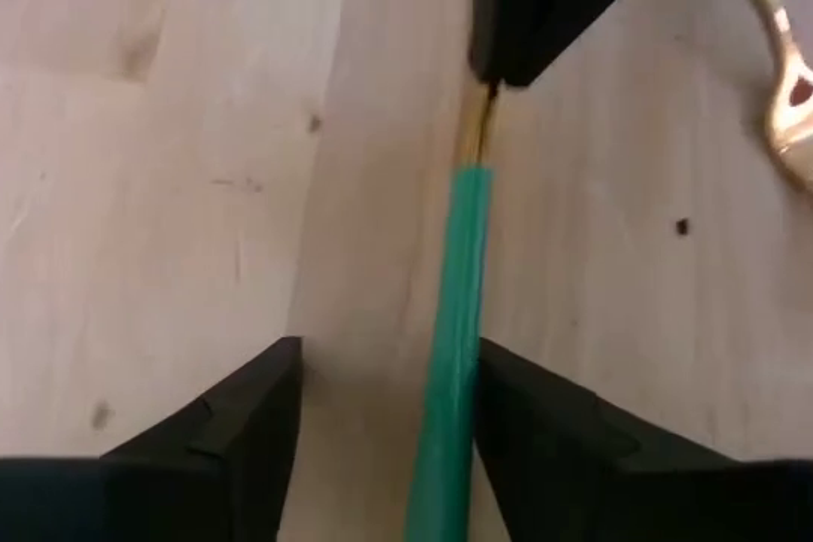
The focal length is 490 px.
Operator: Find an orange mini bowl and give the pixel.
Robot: Orange mini bowl not found
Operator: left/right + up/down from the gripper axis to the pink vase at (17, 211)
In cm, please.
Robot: Can't see any pink vase
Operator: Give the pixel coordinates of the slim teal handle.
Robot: (449, 347)
